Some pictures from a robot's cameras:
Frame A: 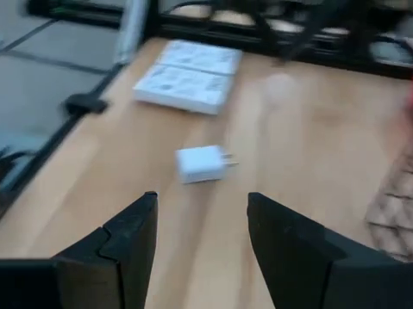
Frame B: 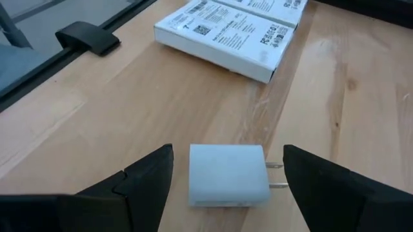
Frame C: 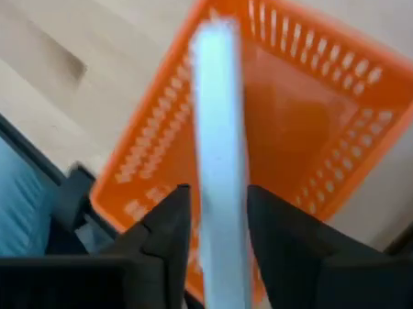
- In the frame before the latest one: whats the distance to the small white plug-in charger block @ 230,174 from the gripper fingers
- 0.014 m.
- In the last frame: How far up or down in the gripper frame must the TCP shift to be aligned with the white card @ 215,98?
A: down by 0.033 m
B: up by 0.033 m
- B
